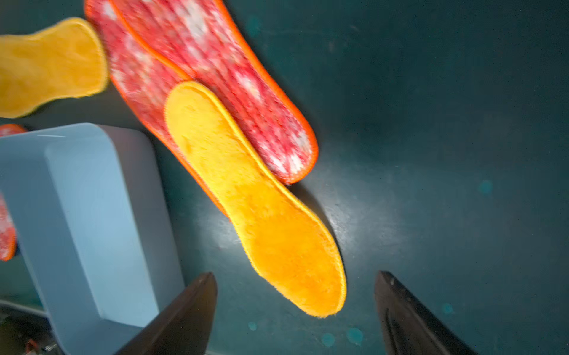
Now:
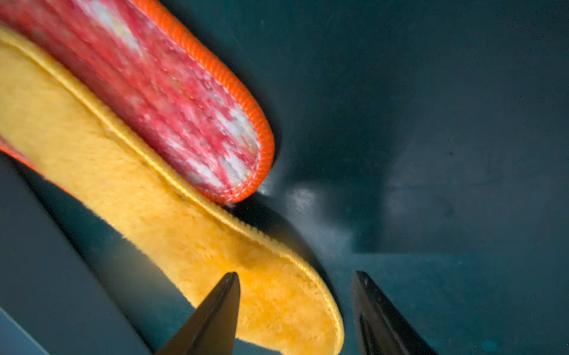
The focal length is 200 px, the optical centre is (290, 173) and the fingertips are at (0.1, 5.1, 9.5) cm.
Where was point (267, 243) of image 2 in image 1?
[306, 210]
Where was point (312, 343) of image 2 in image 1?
[324, 295]
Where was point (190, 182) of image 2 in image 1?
[269, 168]
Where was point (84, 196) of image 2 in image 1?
[205, 170]
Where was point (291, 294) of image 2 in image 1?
[315, 248]
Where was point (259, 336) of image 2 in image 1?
[288, 283]
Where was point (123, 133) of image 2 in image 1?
[242, 137]
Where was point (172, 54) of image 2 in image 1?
[276, 103]
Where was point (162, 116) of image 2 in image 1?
[262, 131]
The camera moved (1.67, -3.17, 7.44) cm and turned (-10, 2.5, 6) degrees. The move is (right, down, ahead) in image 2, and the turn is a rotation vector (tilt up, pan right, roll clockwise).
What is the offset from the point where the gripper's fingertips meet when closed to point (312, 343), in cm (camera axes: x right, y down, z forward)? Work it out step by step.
Match in image 1: (324, 295)
Lens distortion: small
Corrected for the turn = (324, 295) rotated by (10, -2.5, -6) degrees = (322, 247)
Disparity in y = 247 − 343 = -96 px
Pixels from centre = 247 − 173 = 74 px
Depth = (focal length × move down − pixels from centre × move ahead) / disparity = (200 × (-3.17) − 74 × 7.44) / (-96) = (-634 − 550.56) / (-96) = -1184.56 / (-96) = 12.3 cm
Right of the camera ≈ 1.4 cm
Down from the camera ≈ 9.8 cm
Offset = (right, down, depth) − fingertips = (1.4, 9.8, 12.3) − (0.1, 5.1, 9.5) = (1.3, 4.7, 2.8) cm
If I closed now, would that point be between the fingertips? no
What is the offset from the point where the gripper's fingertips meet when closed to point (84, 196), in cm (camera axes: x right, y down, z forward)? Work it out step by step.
Match in image 1: (205, 170)
Lens distortion: small
Corrected for the turn = (205, 170) rotated by (10, -2.5, -6) degrees = (191, 144)
Disparity in x = 191 − 84 = 107 px
Pixels from centre = 191 − 290 = -99 px
Depth = (focal length × move right − pixels from centre × move ahead) / disparity = (200 × 1.67 − (-99) × 7.44) / 107 = (334 − (-736.56)) / 107 = 1070.56 / 107 = 10.0 cm
Right of the camera = (x − centre x) × depth / focal length = (84 − 290) × 10.0 / 200 = -10.3 cm
Down from the camera = (y − centre y) × depth / focal length = (196 − 173) × 10.0 / 200 = 1.1 cm
Offset = (right, down, depth) − fingertips = (-10.3, 1.1, 10.0) − (0.1, 5.1, 9.5) = (-10.4, -4.0, 0.5) cm
If I closed now, would that point be between the fingertips? no
